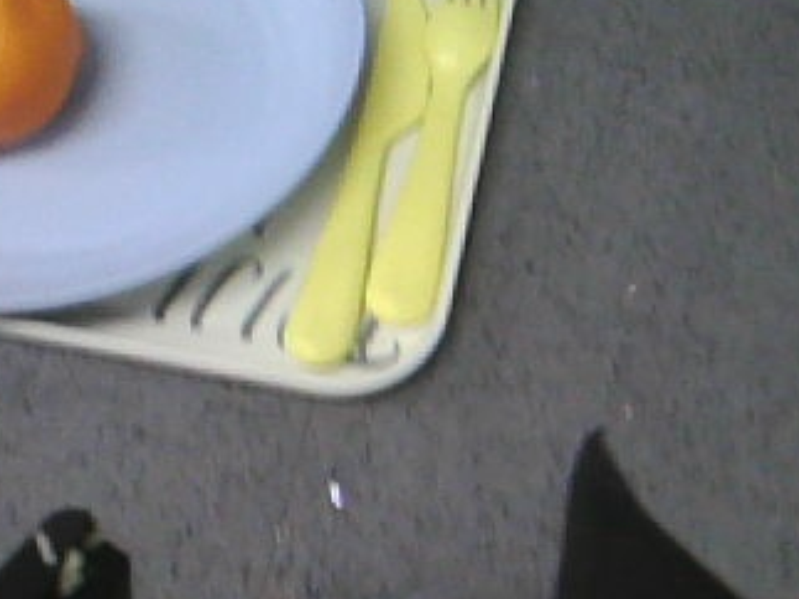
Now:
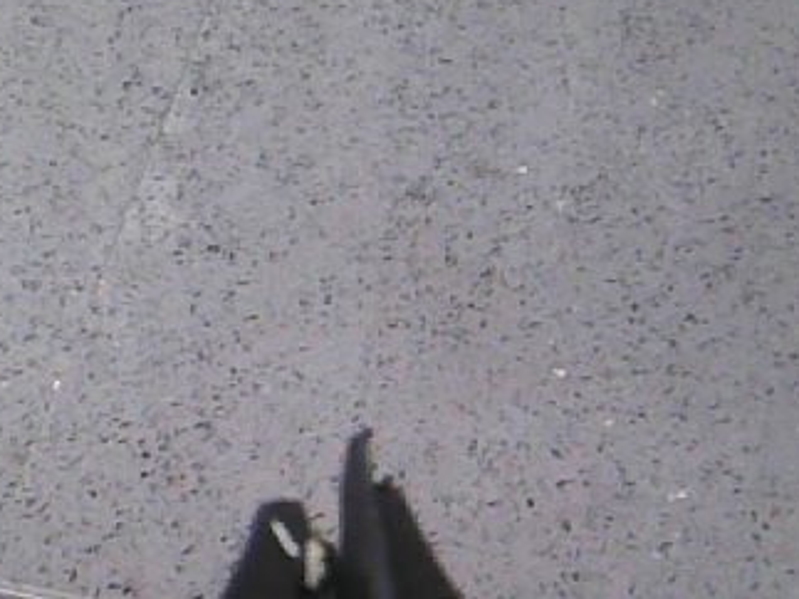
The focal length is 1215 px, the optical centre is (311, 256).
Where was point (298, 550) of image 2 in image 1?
on the gripper
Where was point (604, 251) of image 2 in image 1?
out of view
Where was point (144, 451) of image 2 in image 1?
out of view
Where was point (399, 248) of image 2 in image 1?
out of view
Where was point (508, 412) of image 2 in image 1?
out of view
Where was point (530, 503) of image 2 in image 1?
out of view
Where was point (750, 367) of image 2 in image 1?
out of view
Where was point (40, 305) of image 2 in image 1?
out of view
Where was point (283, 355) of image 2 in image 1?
out of view
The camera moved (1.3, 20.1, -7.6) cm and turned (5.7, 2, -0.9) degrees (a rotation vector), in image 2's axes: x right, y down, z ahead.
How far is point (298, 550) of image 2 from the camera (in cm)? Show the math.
In image 1: it moves with the camera, so can't triangulate
Estimated depth ≈ 10.0 cm
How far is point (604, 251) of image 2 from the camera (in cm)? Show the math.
In image 1: out of view, so can't triangulate
Estimated depth ≈ 35.4 cm
